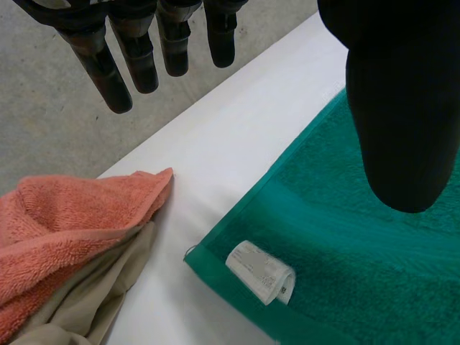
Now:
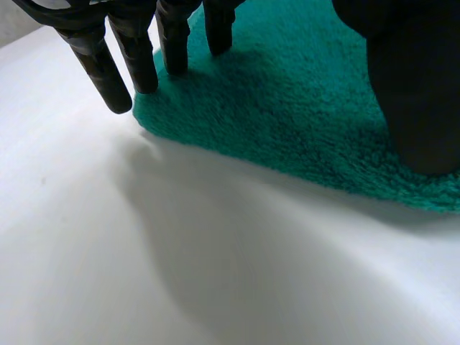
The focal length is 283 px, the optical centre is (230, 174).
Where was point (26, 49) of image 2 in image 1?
[188, 125]
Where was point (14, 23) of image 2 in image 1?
[169, 109]
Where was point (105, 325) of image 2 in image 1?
out of view
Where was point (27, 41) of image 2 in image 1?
[182, 120]
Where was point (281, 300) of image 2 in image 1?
out of view
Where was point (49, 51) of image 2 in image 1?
[217, 121]
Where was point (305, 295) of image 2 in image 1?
out of view
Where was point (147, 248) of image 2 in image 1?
out of view
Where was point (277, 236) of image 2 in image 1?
out of view
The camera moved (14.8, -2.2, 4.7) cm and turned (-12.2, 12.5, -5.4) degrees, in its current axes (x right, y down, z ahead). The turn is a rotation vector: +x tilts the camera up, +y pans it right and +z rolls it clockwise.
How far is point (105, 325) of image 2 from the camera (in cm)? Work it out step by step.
Match in image 1: out of view, so can't triangulate
Depth by eye ≈ 11.6 cm
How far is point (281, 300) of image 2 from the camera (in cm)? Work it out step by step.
Match in image 1: out of view, so can't triangulate
Depth by eye ≈ 11.1 cm
